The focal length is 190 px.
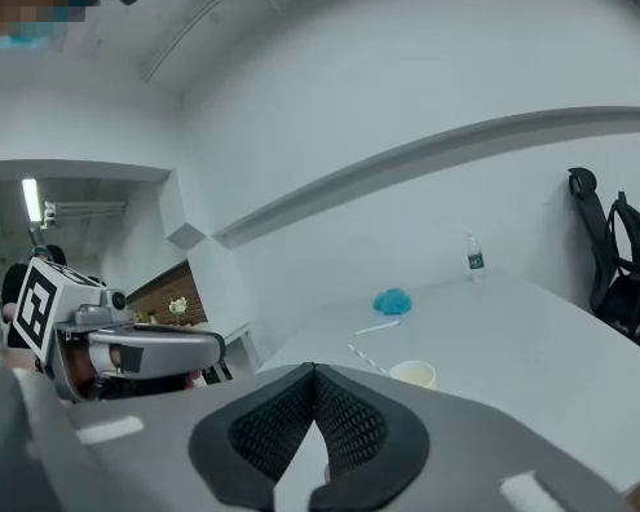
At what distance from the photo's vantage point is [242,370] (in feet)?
5.112

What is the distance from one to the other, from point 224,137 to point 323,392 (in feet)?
5.801

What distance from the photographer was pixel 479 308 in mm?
521

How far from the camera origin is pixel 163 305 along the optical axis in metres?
2.335

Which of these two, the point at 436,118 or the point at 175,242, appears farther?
the point at 175,242

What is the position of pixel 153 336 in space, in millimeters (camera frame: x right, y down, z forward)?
(-119, 55, 106)

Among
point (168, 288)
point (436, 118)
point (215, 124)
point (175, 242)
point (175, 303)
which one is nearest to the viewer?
point (436, 118)

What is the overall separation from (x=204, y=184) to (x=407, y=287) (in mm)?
1720

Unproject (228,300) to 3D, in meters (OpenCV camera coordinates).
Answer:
(-0.744, 0.354, 1.465)

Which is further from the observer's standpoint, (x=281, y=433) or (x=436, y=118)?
(x=436, y=118)

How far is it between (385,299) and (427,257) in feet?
1.559

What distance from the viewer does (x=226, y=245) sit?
5.220ft

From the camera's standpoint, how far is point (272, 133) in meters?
1.178

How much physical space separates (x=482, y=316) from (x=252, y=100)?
180.2 centimetres

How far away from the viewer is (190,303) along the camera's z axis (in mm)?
2030

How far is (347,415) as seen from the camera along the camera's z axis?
0.066 m

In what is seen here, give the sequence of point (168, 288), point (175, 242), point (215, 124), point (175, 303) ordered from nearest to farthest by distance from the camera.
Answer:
point (175, 303) < point (215, 124) < point (175, 242) < point (168, 288)

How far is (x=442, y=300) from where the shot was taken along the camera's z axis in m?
0.686

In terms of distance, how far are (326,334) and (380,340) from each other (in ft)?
0.828

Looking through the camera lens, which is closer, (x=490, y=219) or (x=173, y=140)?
(x=490, y=219)

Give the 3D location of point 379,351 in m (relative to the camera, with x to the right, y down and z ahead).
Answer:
(0.174, 0.273, 0.514)

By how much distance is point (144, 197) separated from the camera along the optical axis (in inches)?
81.53

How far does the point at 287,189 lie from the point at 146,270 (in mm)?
2578
